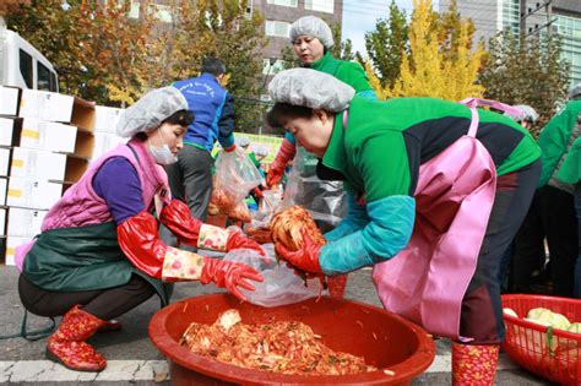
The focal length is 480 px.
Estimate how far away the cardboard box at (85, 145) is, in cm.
598.0
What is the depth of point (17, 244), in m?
4.719
